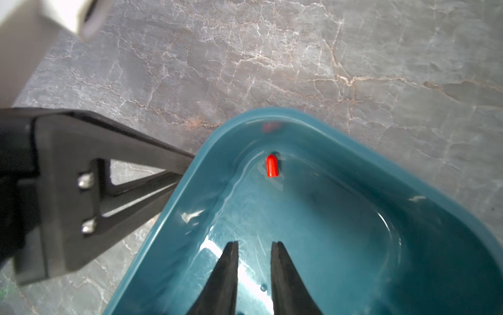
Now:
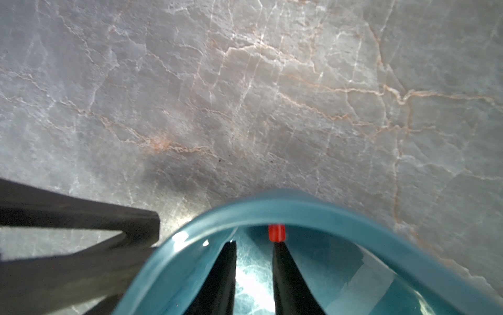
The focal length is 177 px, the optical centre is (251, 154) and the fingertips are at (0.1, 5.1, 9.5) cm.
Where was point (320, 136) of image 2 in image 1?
[299, 110]
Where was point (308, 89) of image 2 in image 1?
[290, 81]
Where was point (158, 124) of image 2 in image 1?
[194, 110]
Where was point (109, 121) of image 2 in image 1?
[161, 110]
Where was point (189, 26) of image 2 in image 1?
[215, 48]
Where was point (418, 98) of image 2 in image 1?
[359, 81]
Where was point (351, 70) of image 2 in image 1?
[316, 67]
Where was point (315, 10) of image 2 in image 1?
[292, 34]
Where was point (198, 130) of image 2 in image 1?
[220, 112]
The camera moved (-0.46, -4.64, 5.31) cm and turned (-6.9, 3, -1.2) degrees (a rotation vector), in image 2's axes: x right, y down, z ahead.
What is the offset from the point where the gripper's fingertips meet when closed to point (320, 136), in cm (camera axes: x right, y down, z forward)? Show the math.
In image 1: (299, 110)
Lens distortion: small, but non-square pixels can throw off triangulation
Depth ≈ 10.5 cm
Right of the camera = (x − centre x) × depth ÷ focal length = (320 − 251) × 10.5 ÷ 177 = 4.1 cm
Down from the camera = (y − centre y) × depth ÷ focal length = (136 − 154) × 10.5 ÷ 177 = -1.1 cm
From the fingertips = (right, down, depth) − fingertips = (4.1, -1.1, 10.5) − (0.1, 5.1, 9.5) = (4.0, -6.2, 1.0) cm
Between the fingers? no
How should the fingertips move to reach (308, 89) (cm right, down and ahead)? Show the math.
In image 1: (290, 81)
Lens distortion: small, but non-square pixels can throw off triangulation
Depth ≈ 10.5 cm
Right of the camera ≈ 3.4 cm
Down from the camera ≈ -3.5 cm
From the fingertips = (right, down, depth) − fingertips = (3.4, -3.5, 10.5) − (0.1, 5.1, 9.5) = (3.3, -8.6, 1.0) cm
Between the fingers? no
